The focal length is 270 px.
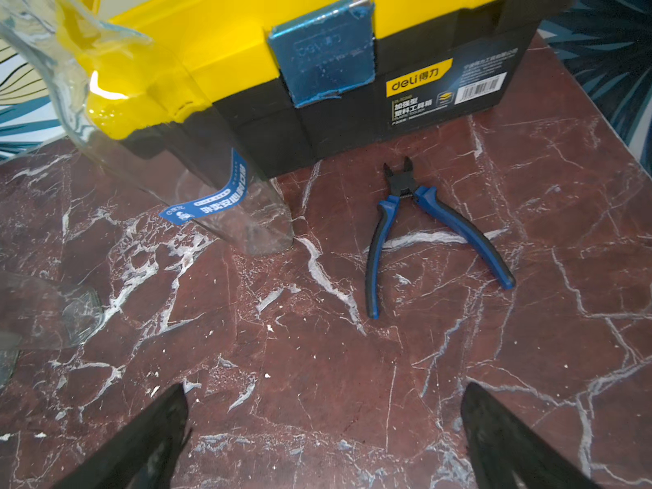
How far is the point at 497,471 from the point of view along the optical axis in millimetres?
81

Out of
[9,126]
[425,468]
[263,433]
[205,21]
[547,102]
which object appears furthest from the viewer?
[9,126]

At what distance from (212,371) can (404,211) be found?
0.244 metres

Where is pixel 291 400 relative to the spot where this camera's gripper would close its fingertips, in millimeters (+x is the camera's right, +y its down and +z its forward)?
(-31, 83, 156)

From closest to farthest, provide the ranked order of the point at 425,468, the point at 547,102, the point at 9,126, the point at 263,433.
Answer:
the point at 425,468, the point at 263,433, the point at 547,102, the point at 9,126

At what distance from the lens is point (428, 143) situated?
296mm

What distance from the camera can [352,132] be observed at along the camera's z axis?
0.277 m

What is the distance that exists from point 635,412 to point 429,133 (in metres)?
0.268

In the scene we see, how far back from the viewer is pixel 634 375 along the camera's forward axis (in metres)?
0.206

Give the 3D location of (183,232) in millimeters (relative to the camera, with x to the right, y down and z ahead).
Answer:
(-175, -14, 335)

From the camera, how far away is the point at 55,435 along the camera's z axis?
29.3 cm

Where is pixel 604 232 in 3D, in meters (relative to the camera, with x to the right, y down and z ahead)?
(0.238, -0.009, 0.237)

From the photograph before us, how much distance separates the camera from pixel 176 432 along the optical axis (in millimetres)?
89

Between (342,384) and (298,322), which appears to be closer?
(342,384)

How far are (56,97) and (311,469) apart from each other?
0.928 ft

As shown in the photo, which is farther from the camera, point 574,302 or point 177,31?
point 574,302

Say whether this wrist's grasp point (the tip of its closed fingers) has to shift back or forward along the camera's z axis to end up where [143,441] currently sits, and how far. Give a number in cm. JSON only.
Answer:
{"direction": "back", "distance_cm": 2.3}

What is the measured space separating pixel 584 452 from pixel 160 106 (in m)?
0.337

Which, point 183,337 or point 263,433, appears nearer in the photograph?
point 263,433

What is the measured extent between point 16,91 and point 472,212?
657mm

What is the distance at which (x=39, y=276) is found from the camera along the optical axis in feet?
1.201

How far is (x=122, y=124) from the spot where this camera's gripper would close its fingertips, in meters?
0.139

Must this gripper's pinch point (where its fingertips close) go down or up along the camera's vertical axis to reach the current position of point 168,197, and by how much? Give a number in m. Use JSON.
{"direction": "up", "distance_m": 0.077}

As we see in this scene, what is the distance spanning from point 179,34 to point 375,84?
5.74 inches

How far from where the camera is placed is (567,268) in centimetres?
23.5

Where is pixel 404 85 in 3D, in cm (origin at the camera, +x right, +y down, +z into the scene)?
(6.8, -12.8, 23.6)

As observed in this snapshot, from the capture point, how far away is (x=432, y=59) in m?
0.218
